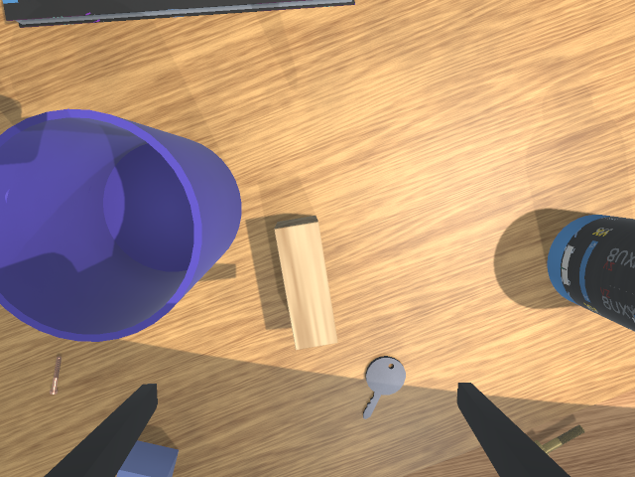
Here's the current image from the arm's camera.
- Is the block at (306, 282) nearer the camera than the bolt at (56, 377) is?
- yes
- Judge whether pixel (122, 163) lies more than 600 mm away from the camera.
- no
- How far is the mug at (106, 222) from where the picture was taken?
- 270 mm
- Let me know the depth of the key at (383, 380).
- 294 mm
- What's the depth of pixel (260, 172) in this frame?
- 273 mm
- What is the depth value of pixel (378, 56)?
- 266 mm
